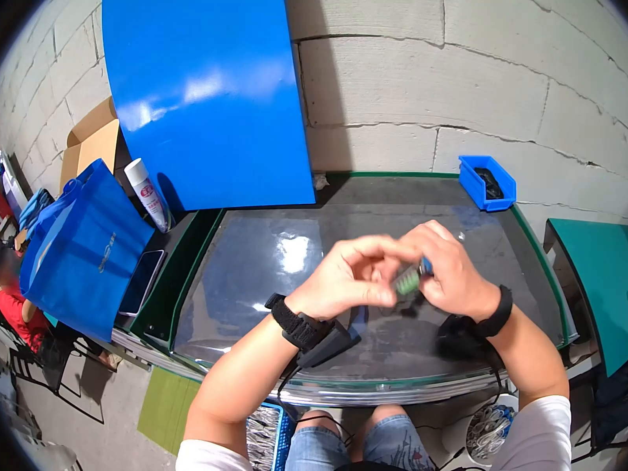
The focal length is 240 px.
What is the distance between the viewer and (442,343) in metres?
0.259

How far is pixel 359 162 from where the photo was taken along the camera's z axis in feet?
1.853

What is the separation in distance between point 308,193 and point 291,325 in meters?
0.302

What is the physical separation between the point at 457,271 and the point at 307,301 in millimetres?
156

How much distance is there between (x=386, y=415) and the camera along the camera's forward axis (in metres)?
0.508

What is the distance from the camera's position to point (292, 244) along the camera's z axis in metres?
0.441

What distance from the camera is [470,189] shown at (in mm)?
465

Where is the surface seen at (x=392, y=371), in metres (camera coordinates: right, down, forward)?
(0.097, 0.174, 0.261)

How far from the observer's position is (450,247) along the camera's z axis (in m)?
0.224

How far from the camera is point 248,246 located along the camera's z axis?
1.486 ft

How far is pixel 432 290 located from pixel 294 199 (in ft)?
1.106

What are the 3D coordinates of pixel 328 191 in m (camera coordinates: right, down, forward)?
(0.032, -0.100, 0.547)

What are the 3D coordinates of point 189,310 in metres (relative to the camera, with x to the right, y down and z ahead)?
(-0.217, 0.130, 0.366)

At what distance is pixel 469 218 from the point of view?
43.0 centimetres

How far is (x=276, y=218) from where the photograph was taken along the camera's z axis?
50.6cm
